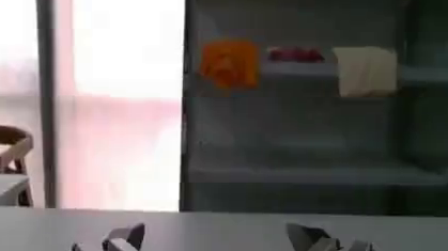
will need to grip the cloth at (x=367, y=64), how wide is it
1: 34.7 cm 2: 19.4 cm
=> 2
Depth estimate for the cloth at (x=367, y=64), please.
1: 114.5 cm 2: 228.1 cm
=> 1
